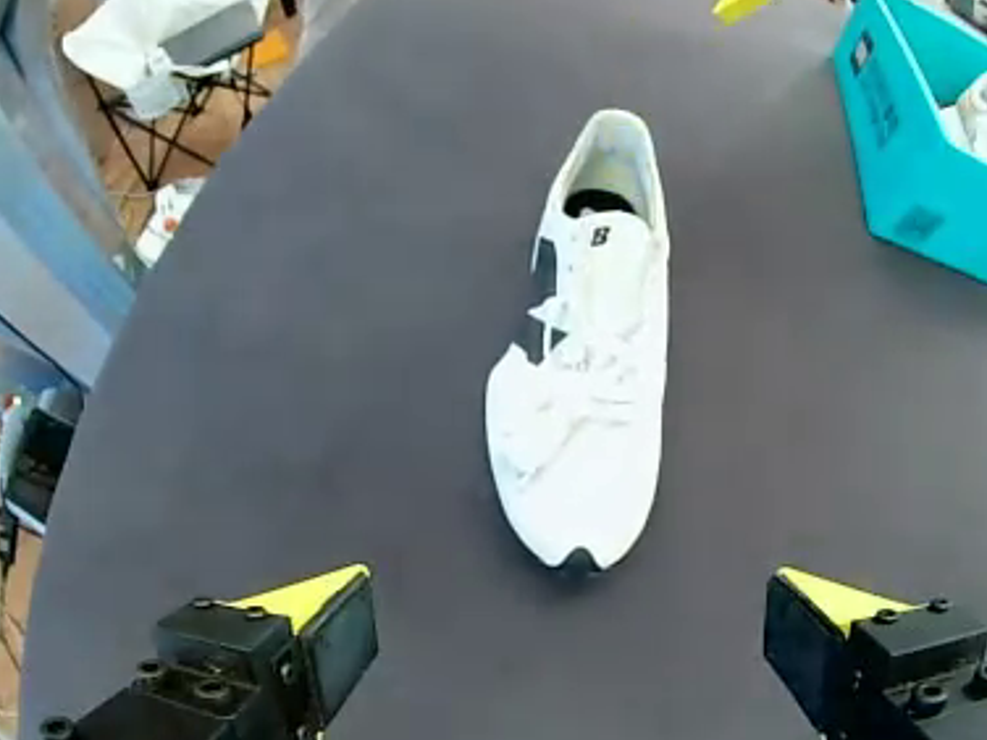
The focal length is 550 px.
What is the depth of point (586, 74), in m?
0.530
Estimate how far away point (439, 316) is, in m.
0.392
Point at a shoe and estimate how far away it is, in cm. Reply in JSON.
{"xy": [589, 350], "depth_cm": 30.4}
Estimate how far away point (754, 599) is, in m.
0.332
